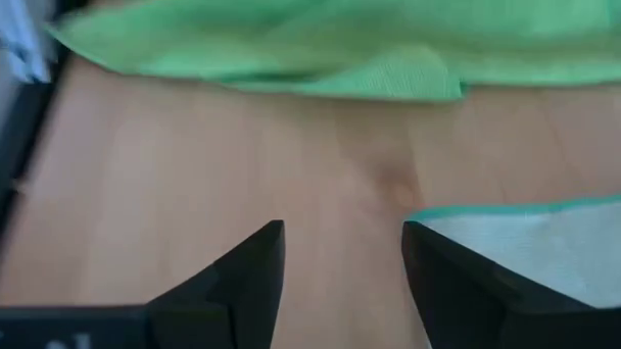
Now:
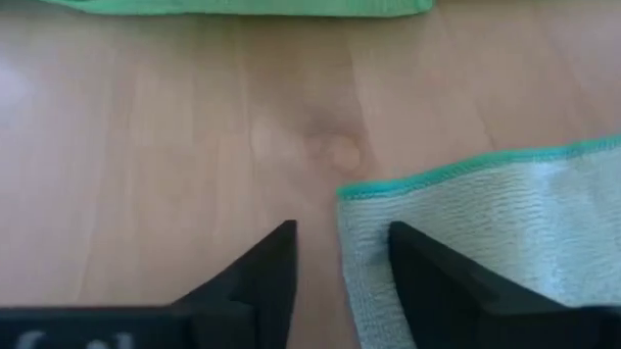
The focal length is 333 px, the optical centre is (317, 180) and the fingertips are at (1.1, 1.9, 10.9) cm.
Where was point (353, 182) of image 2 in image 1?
[409, 215]
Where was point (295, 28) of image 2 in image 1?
[371, 105]
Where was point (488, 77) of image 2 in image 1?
[503, 147]
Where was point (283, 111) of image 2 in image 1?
[362, 164]
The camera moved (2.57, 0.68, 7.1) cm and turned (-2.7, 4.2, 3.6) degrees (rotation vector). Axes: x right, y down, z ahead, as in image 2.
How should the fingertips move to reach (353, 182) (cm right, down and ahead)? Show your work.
In image 1: (409, 215)
Lens distortion: small
Corrected for the turn = (409, 215) rotated by (2.7, -4.2, -3.6) degrees = (384, 194)
Parallax in x = 384 − 353 = 31 px
Pixels from centre = 384 − 317 = 67 px
Depth = (focal length × move right − pixels from centre × move ahead) ÷ parallax = (333 × 2.57 − 67 × 7.1) ÷ 31 = (855.81 − 475.7) ÷ 31 = 380.11 ÷ 31 = 12.3 cm
Right of the camera = (x − centre x) × depth ÷ focal length = (353 − 317) × 12.3 ÷ 333 = 1.3 cm
Down from the camera = (y − centre y) × depth ÷ focal length = (182 − 180) × 12.3 ÷ 333 = 0.1 cm
Offset = (right, down, depth) − fingertips = (1.3, 0.1, 12.3) − (1.1, 1.9, 10.9) = (0.2, -1.8, 1.4) cm
Between the fingers? no
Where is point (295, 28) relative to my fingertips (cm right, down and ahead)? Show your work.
In image 1: (371, 105)
Lens distortion: small
Corrected for the turn = (371, 105) rotated by (2.7, -4.2, -3.6) degrees = (341, 87)
Parallax in y = 87 − 28 = 59 px
Pixels from centre = 87 − 180 = -93 px
Depth = (focal length × move down − pixels from centre × move ahead) ÷ parallax = (333 × 0.68 − (-93) × 7.1) ÷ 59 = (226.44 − (-660.3)) ÷ 59 = 886.74 ÷ 59 = 15.0 cm
Right of the camera = (x − centre x) × depth ÷ focal length = (295 − 317) × 15.0 ÷ 333 = -1.0 cm
Down from the camera = (y − centre y) × depth ÷ focal length = (28 − 180) × 15.0 ÷ 333 = -6.8 cm
Offset = (right, down, depth) − fingertips = (-1.0, -6.8, 15.0) − (1.1, 1.9, 10.9) = (-2.1, -8.7, 4.1) cm
Between the fingers? no
